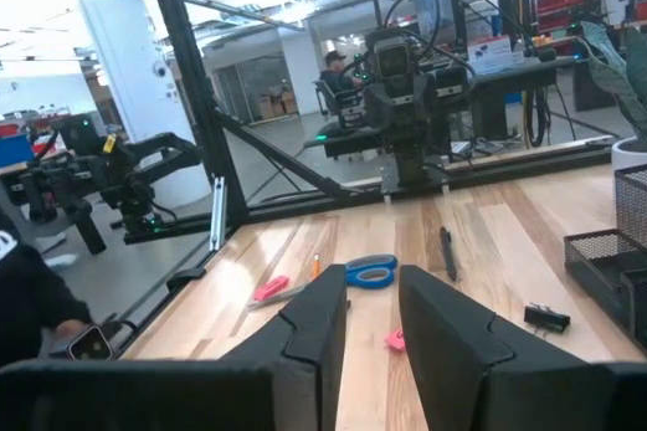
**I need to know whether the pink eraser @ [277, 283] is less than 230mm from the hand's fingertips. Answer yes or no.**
no

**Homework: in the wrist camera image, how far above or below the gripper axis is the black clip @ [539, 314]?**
157mm down

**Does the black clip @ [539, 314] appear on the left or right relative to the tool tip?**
right

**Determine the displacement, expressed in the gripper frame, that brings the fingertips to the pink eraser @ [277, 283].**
87mm left / 228mm down / 373mm forward

